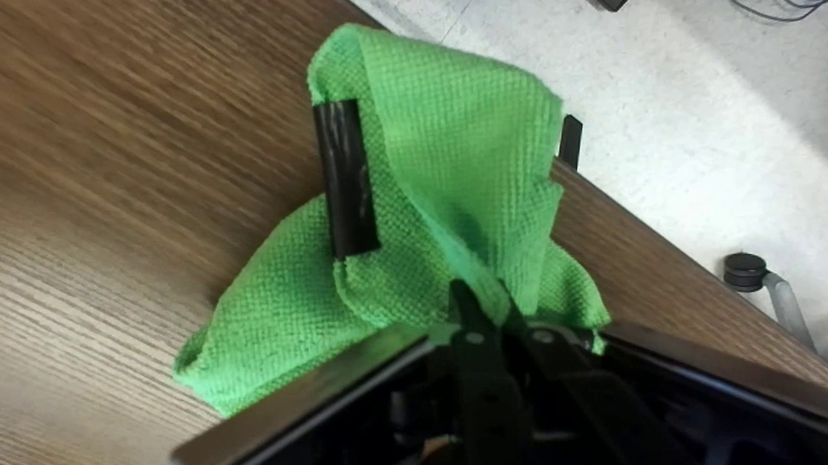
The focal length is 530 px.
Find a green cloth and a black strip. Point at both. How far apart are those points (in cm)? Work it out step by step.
Green cloth: at (460, 117), depth ≈ 16.7 cm
Black strip: at (353, 231), depth ≈ 18.1 cm
Difference across the image ≈ 4.9 cm
Depth difference = 18.1 − 16.7 = 1.4 cm
Straight-line distance = √(difference across the image² + depth difference²) = √(4.9² + 1.4²) = 5.1 cm
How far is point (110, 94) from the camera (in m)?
0.175
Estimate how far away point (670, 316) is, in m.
0.225
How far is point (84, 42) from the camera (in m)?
0.168
